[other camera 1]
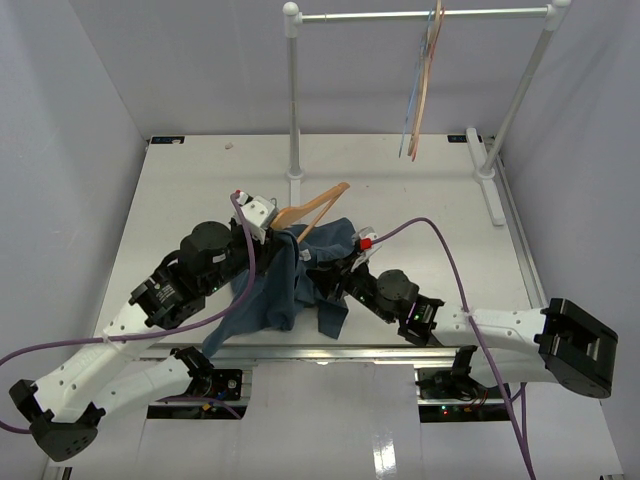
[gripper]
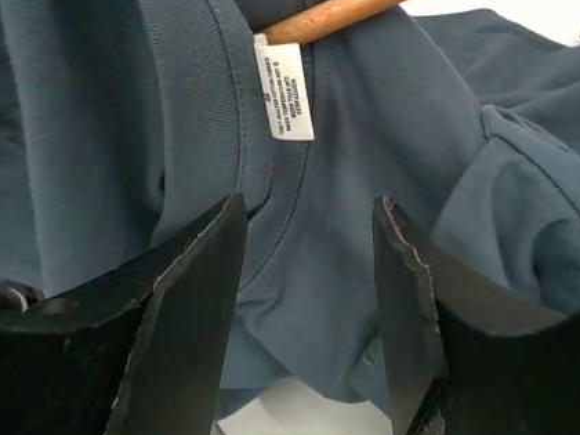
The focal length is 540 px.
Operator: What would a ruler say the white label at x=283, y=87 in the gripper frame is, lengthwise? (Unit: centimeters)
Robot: 2.9 cm.
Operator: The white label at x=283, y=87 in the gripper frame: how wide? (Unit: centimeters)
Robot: 1.3 cm.
